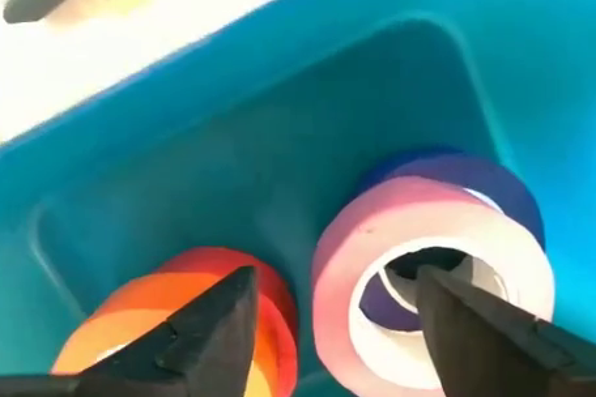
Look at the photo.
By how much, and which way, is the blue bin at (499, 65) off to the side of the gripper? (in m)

0.05 m to the right

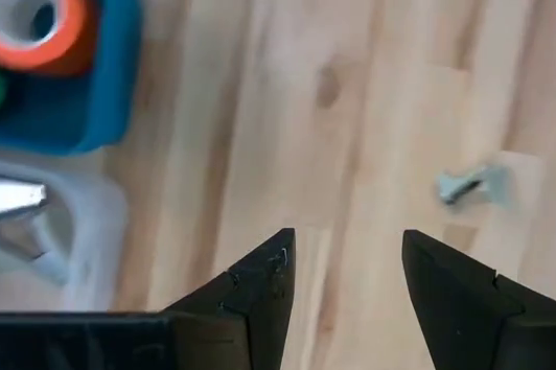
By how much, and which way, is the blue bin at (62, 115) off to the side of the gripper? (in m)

0.19 m to the left

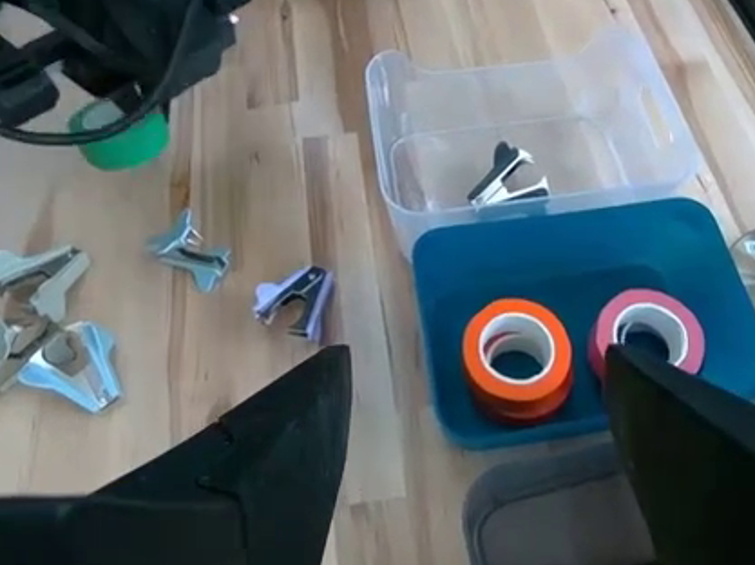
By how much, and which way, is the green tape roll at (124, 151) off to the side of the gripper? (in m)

0.25 m to the left

